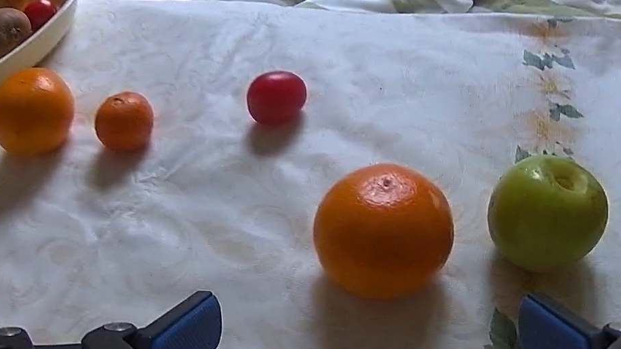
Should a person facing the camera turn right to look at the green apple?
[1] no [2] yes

1

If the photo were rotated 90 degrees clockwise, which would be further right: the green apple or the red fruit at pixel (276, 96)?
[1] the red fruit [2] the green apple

1

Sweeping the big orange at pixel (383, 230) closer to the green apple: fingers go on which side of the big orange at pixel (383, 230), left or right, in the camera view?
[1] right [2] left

2

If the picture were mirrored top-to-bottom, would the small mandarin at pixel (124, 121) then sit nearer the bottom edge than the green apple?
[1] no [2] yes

2

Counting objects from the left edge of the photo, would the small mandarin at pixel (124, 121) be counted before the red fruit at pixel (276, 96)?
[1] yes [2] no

1

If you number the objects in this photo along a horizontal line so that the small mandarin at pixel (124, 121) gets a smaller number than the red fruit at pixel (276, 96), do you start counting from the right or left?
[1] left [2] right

1

